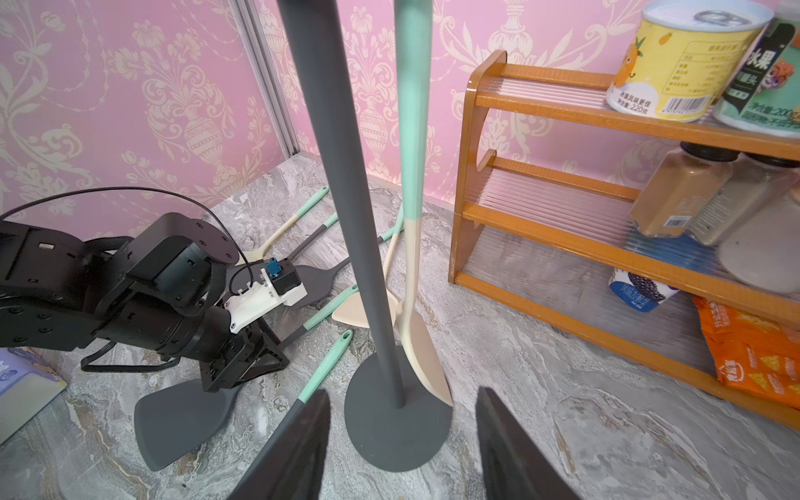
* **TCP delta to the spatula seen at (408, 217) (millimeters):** 3 right; 31 up; 84 forward
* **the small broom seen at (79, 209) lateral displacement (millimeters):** small broom not found
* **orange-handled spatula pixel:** not in the image
